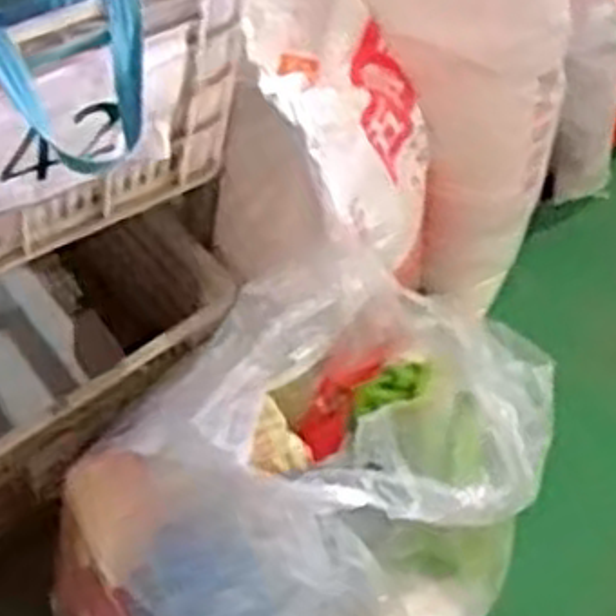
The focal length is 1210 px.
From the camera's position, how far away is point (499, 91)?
4.668 feet

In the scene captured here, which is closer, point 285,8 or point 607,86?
point 285,8

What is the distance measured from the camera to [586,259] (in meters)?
1.794

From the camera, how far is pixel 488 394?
1178 mm

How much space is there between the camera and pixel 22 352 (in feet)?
5.207

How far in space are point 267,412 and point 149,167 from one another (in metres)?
0.375

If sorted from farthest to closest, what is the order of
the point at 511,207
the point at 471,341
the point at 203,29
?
the point at 511,207 → the point at 471,341 → the point at 203,29

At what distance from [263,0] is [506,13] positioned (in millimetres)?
268

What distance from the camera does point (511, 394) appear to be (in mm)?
1207

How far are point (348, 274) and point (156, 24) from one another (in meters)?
0.417

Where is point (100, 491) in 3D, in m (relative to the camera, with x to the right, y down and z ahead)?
(-0.218, 0.192, 1.261)

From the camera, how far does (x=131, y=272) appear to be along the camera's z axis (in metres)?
1.663

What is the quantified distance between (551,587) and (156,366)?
0.552 m

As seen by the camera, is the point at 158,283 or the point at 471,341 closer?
the point at 471,341

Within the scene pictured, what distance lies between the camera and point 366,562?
1104 millimetres

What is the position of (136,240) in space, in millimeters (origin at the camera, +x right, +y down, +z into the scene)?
(-234, -93, 1628)

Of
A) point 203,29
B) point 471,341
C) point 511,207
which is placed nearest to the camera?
point 203,29

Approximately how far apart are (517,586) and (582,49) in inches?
26.45

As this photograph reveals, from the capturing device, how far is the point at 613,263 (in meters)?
1.807

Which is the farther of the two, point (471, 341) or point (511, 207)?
point (511, 207)

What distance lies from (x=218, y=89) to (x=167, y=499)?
456mm

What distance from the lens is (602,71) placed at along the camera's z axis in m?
1.589

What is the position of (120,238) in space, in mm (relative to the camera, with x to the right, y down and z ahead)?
(-258, -96, 1642)
